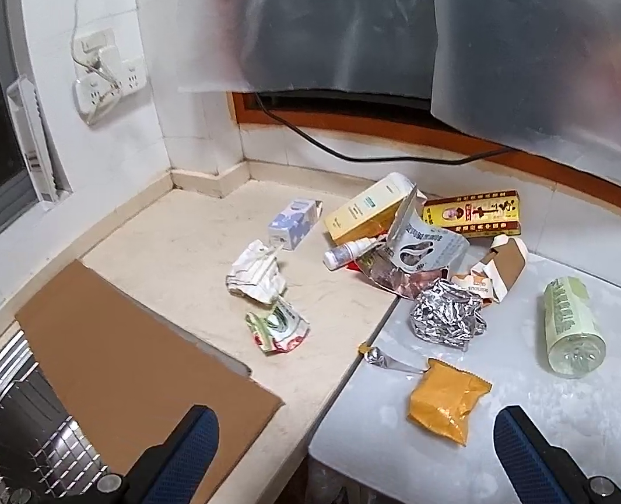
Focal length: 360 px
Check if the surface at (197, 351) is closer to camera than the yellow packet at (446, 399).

Nope

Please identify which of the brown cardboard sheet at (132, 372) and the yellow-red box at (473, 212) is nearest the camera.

The brown cardboard sheet

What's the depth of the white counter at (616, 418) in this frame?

Approx. 24.1 cm

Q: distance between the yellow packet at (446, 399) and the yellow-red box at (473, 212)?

Approx. 27.6 cm

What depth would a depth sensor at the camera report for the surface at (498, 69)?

Approx. 28.5 cm

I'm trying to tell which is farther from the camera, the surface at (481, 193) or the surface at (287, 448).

The surface at (481, 193)

